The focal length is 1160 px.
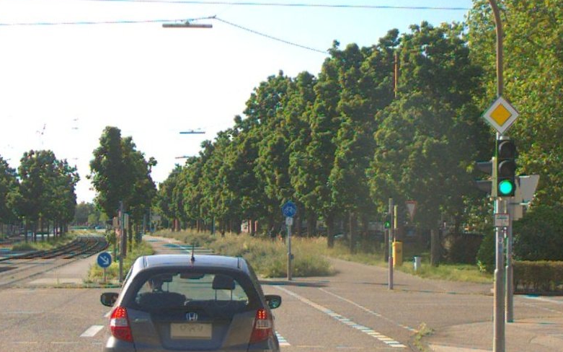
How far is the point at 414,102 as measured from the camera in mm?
52649

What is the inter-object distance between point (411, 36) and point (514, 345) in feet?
118

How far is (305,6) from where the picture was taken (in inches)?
808

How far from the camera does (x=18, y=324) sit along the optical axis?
2411 centimetres

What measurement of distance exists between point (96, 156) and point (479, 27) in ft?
66.5

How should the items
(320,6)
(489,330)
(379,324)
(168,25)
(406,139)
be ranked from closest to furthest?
(320,6) < (489,330) < (379,324) < (168,25) < (406,139)

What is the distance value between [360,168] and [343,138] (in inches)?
97.9

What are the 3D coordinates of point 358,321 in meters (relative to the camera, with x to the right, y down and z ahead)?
(1.79, 3.21, 26.97)

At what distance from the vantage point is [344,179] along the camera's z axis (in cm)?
6492

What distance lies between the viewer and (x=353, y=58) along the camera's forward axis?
77.7 m

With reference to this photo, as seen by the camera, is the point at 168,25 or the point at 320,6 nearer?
the point at 320,6

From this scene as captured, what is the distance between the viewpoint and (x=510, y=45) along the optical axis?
59.5 metres

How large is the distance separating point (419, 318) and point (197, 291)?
18.1 m

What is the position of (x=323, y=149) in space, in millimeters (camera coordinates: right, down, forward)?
(2653, -1572, 74292)

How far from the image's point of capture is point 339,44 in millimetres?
78238

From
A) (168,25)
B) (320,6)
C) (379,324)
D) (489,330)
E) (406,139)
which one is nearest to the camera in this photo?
(320,6)

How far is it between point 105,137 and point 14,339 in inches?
1386

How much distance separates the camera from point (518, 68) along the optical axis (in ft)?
188

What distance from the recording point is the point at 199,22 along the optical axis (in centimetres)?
3790

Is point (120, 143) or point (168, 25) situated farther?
point (120, 143)

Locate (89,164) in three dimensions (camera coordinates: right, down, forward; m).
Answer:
(-9.09, -0.54, 54.88)

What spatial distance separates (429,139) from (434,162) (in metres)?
2.12
